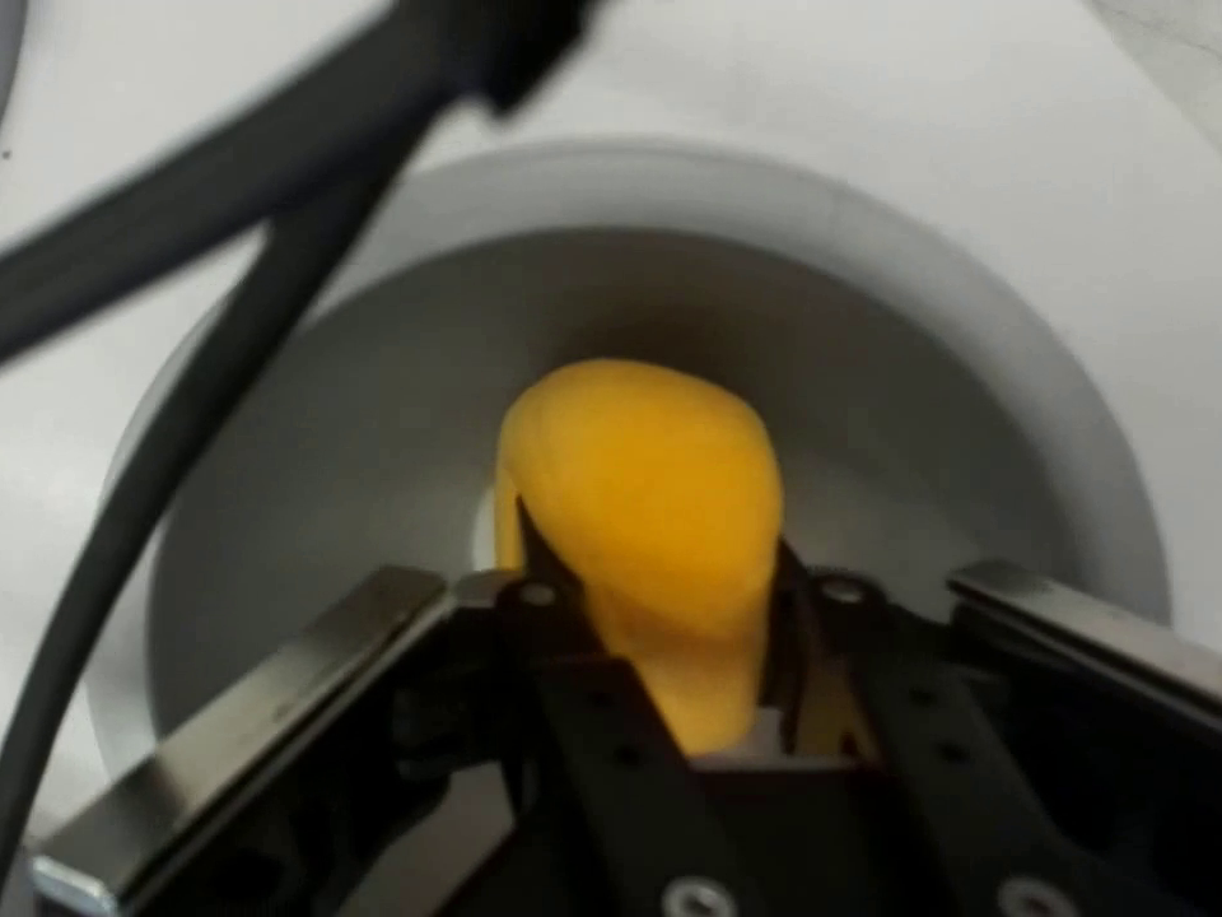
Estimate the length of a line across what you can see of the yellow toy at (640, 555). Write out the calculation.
Physical size ≈ 4.1 cm
Endpoints: (495, 536), (774, 574)
Size in the image = √((774 - 495)² + (574 - 536)²) = 282 px
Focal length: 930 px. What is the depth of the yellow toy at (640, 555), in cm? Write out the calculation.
Distance = focal length × physical size / size in the image = 930 × 4.1 / 282 = 13.5 cm
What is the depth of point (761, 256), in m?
0.130
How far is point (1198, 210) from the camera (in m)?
0.122
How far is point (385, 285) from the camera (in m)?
0.137
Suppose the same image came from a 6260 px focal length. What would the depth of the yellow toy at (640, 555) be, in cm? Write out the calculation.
Distance = focal length × physical size / size in the image = 6260 × 4.1 / 282 = 91.0 cm
